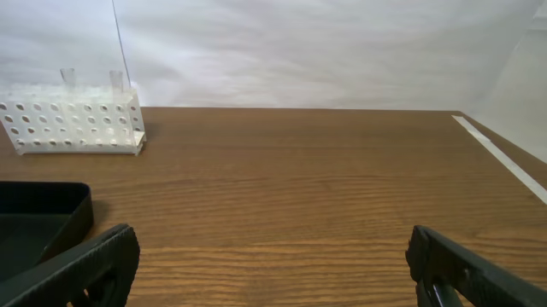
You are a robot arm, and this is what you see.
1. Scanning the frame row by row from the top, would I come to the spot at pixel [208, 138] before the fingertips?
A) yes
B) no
A
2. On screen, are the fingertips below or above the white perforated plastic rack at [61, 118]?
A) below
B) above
A
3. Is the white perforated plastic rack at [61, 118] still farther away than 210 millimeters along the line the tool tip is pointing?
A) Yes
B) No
A
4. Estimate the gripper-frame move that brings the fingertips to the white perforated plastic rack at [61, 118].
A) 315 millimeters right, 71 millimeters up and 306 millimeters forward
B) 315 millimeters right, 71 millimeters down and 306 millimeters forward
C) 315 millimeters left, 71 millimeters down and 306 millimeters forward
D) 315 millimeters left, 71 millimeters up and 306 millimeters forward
C
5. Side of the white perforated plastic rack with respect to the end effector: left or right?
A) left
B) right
A
